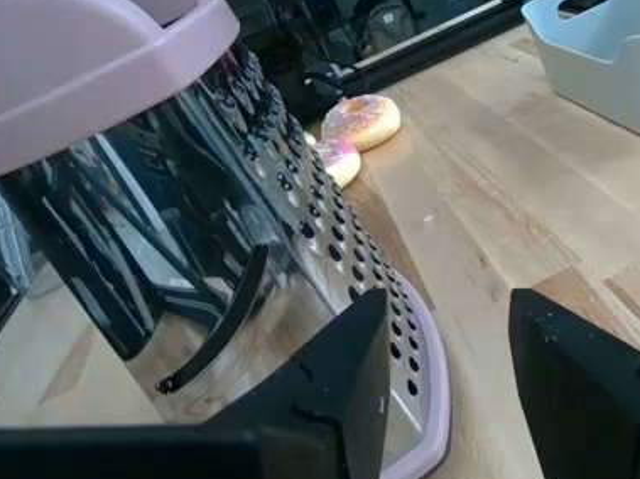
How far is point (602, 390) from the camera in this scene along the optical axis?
6.3 cm

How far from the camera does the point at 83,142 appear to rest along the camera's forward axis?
0.171 metres

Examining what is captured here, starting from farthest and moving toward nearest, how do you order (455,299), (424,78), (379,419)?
(424,78)
(455,299)
(379,419)

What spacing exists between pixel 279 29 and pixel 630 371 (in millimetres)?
661

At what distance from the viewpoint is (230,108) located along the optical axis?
7.31 inches

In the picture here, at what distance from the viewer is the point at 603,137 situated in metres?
0.391

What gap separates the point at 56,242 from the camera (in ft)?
0.629

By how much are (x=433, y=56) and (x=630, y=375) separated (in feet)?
2.391

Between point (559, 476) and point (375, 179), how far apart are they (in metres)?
0.433

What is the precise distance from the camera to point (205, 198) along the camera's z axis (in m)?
0.184

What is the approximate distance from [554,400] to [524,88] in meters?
0.508

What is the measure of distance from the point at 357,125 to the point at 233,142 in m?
0.396

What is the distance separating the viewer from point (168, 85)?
16.4 centimetres

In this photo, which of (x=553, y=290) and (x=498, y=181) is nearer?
(x=553, y=290)

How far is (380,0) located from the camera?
3.361 metres

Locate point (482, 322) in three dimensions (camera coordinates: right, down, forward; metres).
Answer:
(0.090, 0.046, 0.298)

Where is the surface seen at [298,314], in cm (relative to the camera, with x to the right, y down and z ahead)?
(-0.7, 2.6, 20.0)

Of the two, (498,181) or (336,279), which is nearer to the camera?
(336,279)

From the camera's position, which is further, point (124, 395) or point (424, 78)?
point (424, 78)

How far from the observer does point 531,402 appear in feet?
0.290

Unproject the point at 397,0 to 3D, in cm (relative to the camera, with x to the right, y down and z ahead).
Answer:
(49.1, -150.9, 336.7)

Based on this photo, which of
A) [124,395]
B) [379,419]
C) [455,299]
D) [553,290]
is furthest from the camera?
[124,395]

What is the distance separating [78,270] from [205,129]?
6.5 cm
